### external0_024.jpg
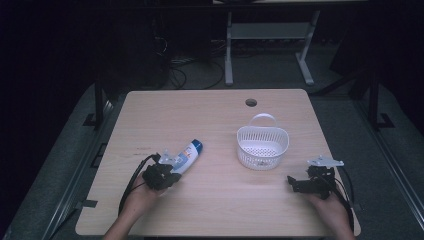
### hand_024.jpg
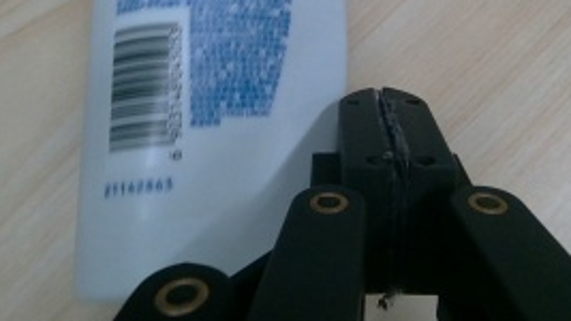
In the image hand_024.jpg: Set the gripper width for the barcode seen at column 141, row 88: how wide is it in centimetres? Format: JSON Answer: {"result_cm": 1.5}
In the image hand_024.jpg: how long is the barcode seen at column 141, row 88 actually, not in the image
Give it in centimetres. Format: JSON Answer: {"result_cm": 2.5}
